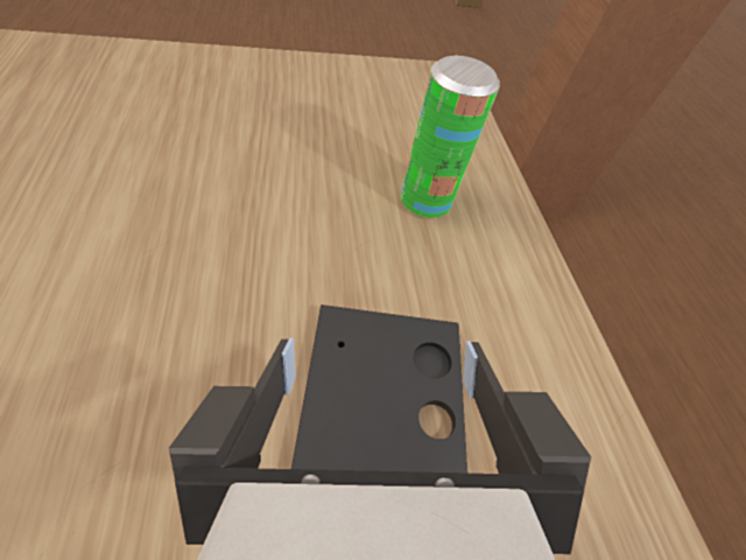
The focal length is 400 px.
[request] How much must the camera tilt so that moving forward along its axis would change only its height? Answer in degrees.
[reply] 36
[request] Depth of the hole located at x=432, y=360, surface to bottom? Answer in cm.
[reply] 0.7
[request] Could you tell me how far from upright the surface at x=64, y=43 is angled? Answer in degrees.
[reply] 90
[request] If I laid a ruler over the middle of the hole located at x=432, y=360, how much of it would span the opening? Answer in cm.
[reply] 2.9
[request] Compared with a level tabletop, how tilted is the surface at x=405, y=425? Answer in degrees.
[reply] 0
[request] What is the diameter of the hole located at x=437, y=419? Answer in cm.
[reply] 2.6
